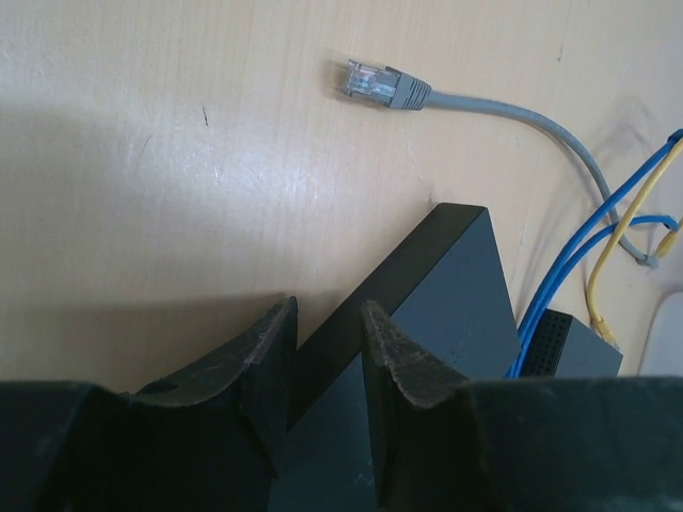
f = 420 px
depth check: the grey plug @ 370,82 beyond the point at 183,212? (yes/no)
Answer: Yes.
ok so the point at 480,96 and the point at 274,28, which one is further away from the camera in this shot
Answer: The point at 480,96.
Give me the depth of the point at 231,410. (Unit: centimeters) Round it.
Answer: 7 centimeters.
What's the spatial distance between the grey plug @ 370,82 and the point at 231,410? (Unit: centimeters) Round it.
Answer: 12 centimeters.
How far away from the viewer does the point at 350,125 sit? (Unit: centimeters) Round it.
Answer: 16 centimeters.
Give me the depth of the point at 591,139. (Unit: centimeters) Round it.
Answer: 31 centimeters.
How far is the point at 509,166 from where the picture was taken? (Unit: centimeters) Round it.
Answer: 24 centimeters.
